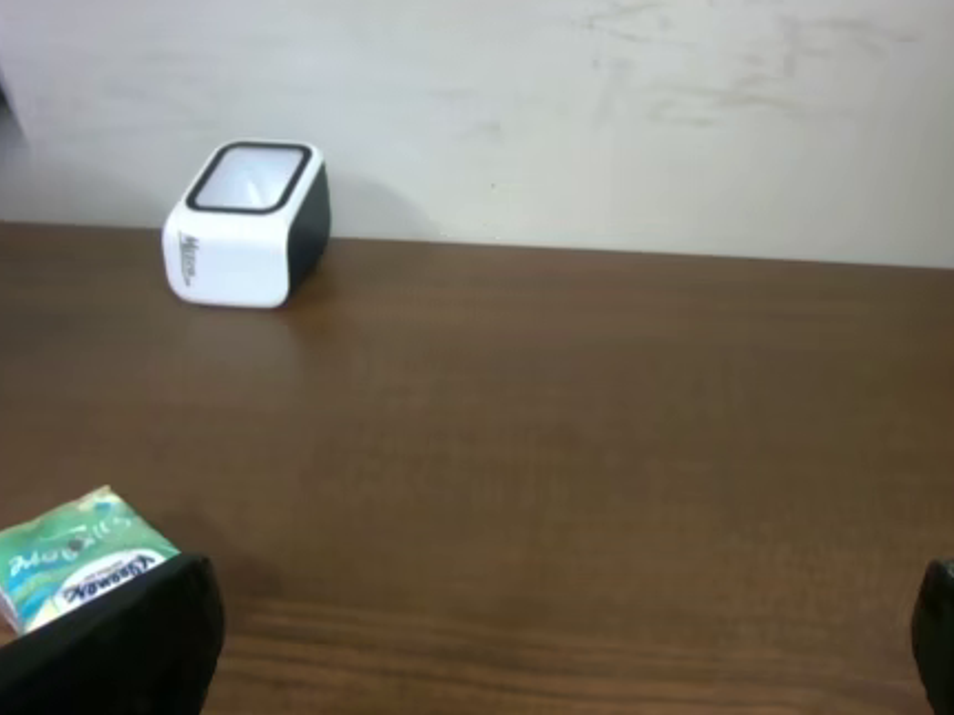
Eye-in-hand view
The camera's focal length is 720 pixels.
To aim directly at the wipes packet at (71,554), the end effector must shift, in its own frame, down.
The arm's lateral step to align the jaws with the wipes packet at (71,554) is 7.4 inches to the left.
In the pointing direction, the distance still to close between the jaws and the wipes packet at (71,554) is 5.4 inches.
